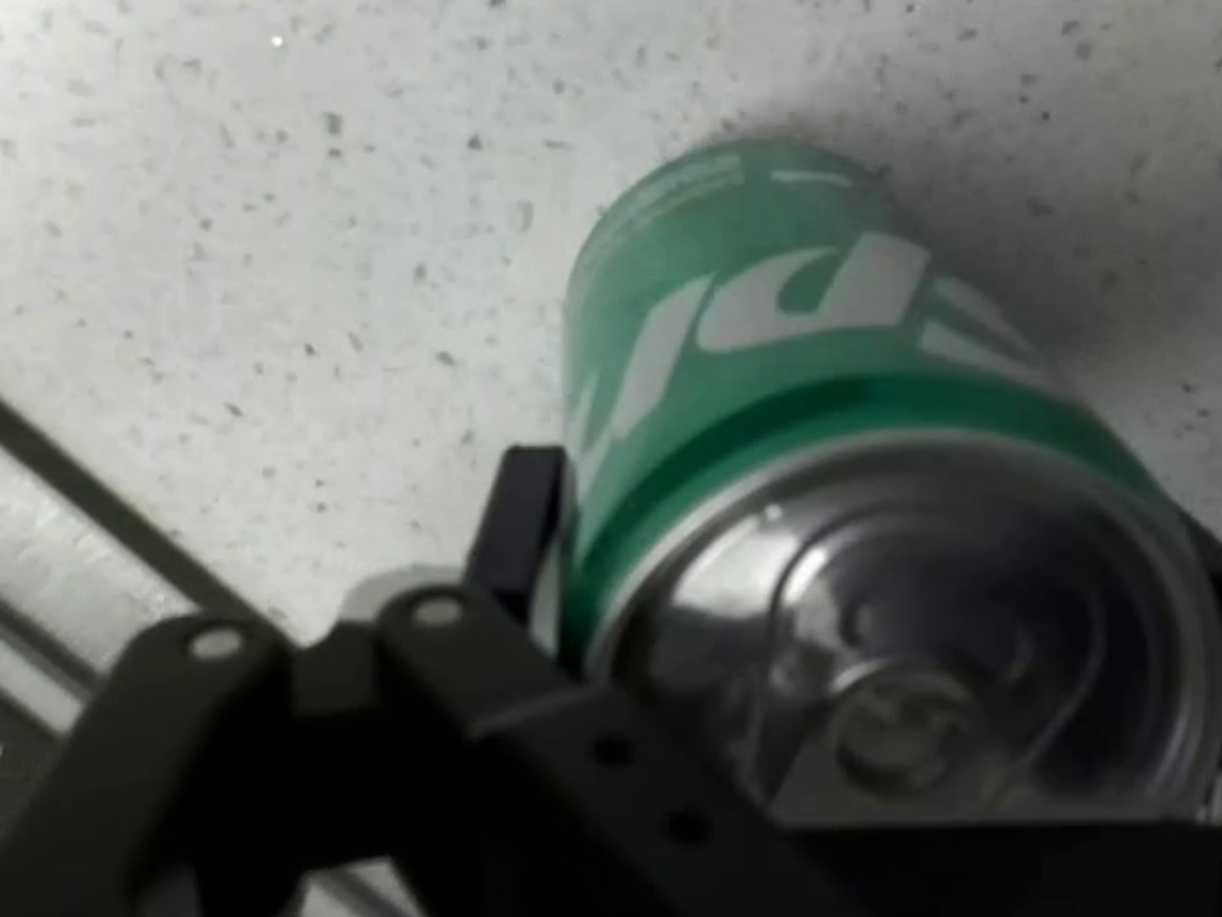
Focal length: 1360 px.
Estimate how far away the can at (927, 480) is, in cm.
12.9
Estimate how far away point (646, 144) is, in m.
0.209
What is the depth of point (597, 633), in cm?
12.5
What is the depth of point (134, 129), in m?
0.210
